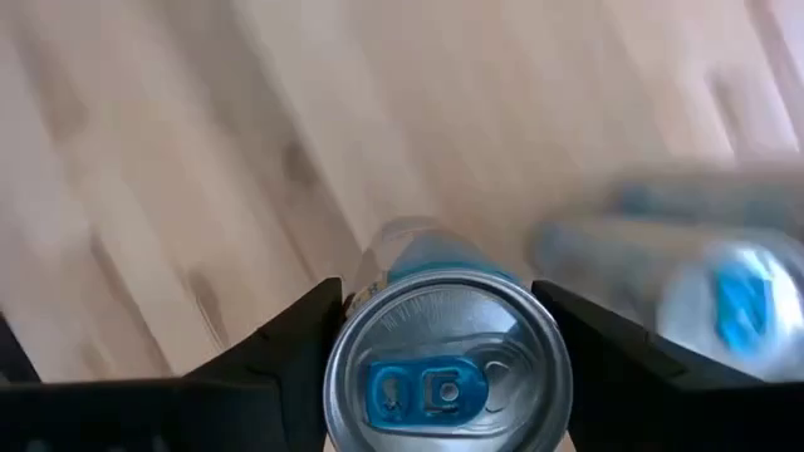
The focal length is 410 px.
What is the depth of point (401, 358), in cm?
7.8
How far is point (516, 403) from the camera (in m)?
0.08
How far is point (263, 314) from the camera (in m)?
0.30
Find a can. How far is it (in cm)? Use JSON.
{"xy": [447, 381], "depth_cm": 7.8}
